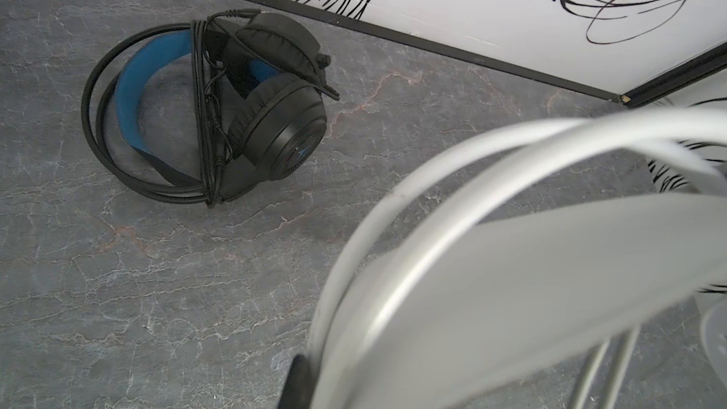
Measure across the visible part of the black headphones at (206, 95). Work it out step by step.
Real size ≈ 17.1 cm
Opposite edges: (191, 22), (229, 200)
Apparent size = √((229 − 191)² + (200 − 22)²) = 182 px
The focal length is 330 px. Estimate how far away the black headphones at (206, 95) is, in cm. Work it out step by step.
Distance = focal length × real size ÷ apparent size = 330 × 17.1 ÷ 182 = 31.0 cm
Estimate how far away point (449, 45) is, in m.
0.562
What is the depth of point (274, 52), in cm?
30.5
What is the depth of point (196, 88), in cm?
30.5
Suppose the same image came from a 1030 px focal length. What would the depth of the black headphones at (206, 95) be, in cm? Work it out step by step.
Distance = focal length × real size ÷ apparent size = 1030 × 17.1 ÷ 182 = 96.8 cm
